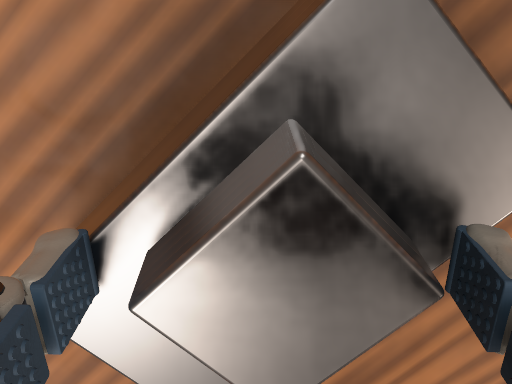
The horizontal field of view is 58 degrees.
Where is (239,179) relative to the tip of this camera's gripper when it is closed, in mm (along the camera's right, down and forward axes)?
(-9, -23, -22)

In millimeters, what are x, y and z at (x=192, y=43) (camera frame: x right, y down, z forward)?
(-22, -51, 158)

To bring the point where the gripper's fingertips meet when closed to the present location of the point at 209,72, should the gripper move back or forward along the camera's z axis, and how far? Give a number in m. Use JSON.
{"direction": "forward", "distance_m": 0.023}

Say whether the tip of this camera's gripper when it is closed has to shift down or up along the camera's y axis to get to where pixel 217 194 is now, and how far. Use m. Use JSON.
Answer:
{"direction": "up", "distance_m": 0.019}

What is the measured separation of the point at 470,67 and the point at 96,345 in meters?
0.14

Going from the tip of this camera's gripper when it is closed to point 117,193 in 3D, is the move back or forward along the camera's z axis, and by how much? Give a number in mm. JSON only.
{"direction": "forward", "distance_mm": 20}

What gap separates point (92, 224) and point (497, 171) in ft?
0.41

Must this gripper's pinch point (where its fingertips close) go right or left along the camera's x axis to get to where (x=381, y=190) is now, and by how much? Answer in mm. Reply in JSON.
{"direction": "right", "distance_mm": 32}

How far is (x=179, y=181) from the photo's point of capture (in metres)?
0.13

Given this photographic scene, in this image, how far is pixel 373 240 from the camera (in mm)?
107

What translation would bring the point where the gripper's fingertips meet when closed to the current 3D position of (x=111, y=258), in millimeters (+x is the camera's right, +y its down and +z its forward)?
(-48, 1, 1)

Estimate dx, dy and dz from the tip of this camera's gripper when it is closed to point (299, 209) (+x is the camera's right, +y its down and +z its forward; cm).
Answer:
(0.5, -1.6, -3.5)

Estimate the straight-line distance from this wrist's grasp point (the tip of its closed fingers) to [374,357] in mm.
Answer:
112

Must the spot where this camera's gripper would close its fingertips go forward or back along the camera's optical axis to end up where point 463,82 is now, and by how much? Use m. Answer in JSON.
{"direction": "back", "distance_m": 0.018}

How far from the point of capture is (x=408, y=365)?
0.22 m

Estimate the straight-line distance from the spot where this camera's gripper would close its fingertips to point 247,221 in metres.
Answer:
0.04

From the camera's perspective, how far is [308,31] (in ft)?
0.38

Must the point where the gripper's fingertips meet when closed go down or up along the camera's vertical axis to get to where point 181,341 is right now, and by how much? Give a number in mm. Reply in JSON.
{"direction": "down", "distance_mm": 19}

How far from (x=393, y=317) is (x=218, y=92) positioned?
0.08m

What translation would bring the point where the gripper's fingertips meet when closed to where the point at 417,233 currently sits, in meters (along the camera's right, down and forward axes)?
(0.045, -0.007, 0.001)
